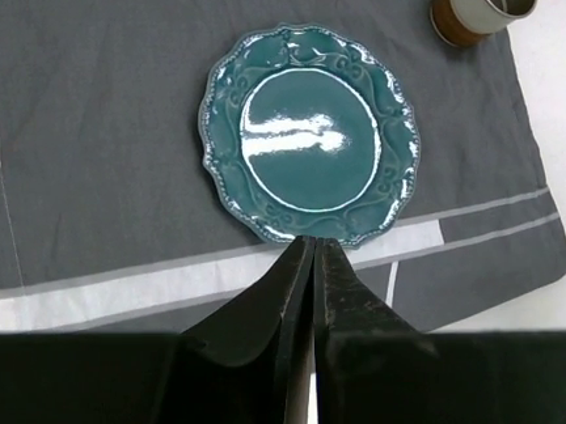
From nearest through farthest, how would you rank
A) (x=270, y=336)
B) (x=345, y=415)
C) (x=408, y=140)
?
(x=345, y=415)
(x=270, y=336)
(x=408, y=140)

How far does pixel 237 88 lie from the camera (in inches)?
17.06

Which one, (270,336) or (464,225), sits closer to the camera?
(270,336)

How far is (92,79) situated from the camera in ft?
1.319

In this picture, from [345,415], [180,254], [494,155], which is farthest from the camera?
[494,155]

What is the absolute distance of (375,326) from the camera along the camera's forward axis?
81 mm

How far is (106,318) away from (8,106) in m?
0.168

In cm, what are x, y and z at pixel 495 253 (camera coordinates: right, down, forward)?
(21.9, 4.3, 50.9)

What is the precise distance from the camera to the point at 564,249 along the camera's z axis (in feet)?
1.772

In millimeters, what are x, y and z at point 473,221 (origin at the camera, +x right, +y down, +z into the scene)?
(193, 10, 505)

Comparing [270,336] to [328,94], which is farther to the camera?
[328,94]

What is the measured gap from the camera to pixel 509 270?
1.681ft

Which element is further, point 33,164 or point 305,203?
point 305,203

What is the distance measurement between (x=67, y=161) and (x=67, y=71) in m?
0.070

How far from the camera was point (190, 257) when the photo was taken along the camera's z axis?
41.1 centimetres

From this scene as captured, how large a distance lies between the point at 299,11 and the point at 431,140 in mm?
178

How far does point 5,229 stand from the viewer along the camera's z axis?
1.223 ft

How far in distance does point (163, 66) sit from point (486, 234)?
1.141 ft

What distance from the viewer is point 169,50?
1.389 ft

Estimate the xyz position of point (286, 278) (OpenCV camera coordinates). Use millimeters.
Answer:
(1, 14, 108)

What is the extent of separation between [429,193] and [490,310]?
0.136 meters

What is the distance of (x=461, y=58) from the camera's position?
0.525 metres

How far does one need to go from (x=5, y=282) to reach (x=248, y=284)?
0.556 ft
